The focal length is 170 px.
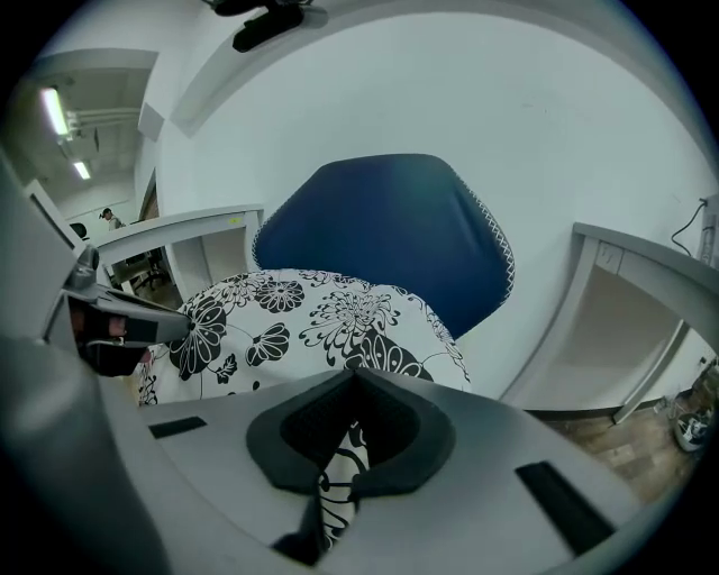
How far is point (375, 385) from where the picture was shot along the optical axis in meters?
0.083

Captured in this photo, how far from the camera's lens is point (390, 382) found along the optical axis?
0.085 metres

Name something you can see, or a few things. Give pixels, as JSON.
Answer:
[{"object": "cushion", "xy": [303, 321]}, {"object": "blue chair", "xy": [387, 235]}]

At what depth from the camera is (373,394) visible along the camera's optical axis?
0.084 metres

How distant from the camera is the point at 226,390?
4.48 inches

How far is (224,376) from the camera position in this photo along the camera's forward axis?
120 mm

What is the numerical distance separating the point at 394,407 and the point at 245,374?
13.4cm

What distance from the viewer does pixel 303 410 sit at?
2.43 inches

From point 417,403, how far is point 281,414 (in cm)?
5.7

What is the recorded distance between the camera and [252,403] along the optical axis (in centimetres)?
5.8

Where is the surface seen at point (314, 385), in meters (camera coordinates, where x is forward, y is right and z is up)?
(0.082, -0.025, -0.055)

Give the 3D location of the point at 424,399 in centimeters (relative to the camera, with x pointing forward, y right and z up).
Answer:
(6.6, 2.9, -5.2)

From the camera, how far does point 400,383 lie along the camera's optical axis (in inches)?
3.28

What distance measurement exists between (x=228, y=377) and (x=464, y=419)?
17.9 cm

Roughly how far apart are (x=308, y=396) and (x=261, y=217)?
26.46 inches
